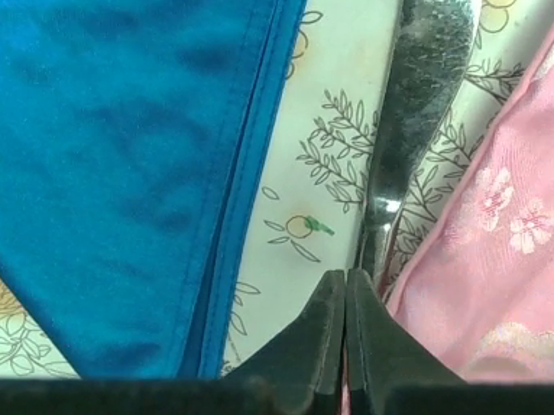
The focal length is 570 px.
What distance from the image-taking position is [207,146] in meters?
0.18

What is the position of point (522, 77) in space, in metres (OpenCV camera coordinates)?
(0.067, -0.035, 0.147)

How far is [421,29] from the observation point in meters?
0.16

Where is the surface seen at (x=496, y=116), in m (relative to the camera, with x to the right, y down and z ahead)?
(0.066, -0.027, 0.164)

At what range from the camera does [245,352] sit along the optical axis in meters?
0.21

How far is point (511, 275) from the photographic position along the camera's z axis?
6.65 inches

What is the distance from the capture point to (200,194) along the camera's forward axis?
18.8 cm

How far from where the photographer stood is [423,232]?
181mm

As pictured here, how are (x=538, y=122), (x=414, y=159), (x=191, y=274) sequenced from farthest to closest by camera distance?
(x=191, y=274) > (x=414, y=159) > (x=538, y=122)

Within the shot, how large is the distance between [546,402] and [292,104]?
0.15m

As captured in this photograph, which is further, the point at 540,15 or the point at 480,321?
the point at 480,321

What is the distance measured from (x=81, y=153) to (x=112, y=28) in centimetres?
4.1

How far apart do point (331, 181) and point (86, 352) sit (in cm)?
10.7

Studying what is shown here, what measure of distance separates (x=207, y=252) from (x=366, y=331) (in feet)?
0.34

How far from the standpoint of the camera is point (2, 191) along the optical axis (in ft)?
0.65

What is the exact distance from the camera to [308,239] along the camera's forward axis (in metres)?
0.19

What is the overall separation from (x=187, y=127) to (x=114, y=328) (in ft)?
0.26

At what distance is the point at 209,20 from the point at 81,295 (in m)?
0.10

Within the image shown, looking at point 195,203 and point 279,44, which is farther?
point 195,203

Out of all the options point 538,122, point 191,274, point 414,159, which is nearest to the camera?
point 538,122

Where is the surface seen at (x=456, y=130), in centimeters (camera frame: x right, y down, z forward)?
(5.5, -2.3, 16.8)

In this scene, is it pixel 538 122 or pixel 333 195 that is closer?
pixel 538 122

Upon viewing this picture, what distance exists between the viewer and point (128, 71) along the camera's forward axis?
17.7 cm
